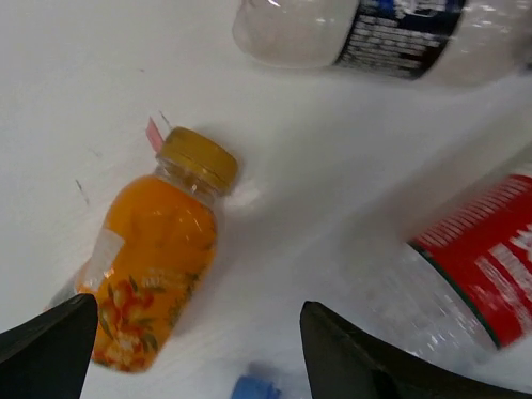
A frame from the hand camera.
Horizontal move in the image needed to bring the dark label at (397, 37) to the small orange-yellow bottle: left.
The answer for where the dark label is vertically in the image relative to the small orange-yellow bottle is up.
